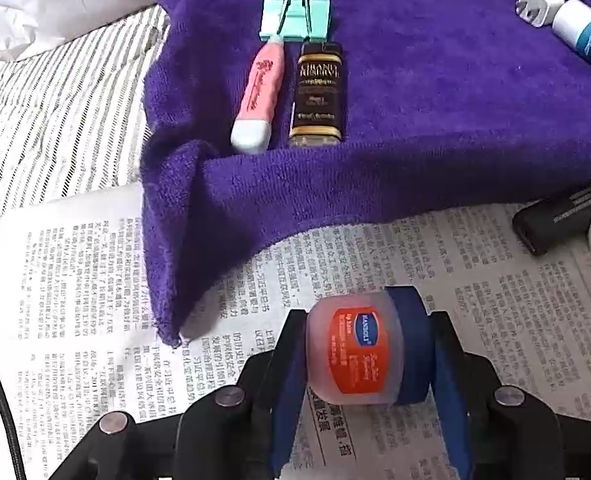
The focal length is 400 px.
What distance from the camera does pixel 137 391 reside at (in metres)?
0.129

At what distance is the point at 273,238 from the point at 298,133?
0.157 feet

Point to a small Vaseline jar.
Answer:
(358,353)

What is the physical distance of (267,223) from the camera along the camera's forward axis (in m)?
0.146

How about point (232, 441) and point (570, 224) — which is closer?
point (232, 441)

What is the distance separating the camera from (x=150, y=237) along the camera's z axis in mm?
117

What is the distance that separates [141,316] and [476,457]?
0.125m

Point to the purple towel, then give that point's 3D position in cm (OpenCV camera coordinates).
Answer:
(438, 85), at (7.5, -8.4, 19.0)

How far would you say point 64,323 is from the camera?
143mm

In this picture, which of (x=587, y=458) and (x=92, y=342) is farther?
(x=92, y=342)

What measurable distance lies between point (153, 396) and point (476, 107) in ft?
0.657

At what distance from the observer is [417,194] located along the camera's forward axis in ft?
0.470

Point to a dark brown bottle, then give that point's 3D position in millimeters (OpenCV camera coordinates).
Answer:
(318, 96), at (9, -67, 175)

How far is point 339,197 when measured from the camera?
141mm

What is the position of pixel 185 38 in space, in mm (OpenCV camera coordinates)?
(-62, -103, 181)

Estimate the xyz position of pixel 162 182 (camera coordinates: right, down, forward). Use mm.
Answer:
(-42, -17, 117)

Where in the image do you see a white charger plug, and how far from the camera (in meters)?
(535, 7), 0.217 meters

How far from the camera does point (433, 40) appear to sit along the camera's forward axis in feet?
0.699

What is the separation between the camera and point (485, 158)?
0.428 feet

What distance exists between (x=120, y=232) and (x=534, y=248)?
0.176 metres

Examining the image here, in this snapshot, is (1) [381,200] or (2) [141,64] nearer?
(1) [381,200]

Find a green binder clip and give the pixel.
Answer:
(296, 19)

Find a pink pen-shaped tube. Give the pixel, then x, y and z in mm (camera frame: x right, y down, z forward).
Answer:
(258, 97), at (-19, -66, 176)
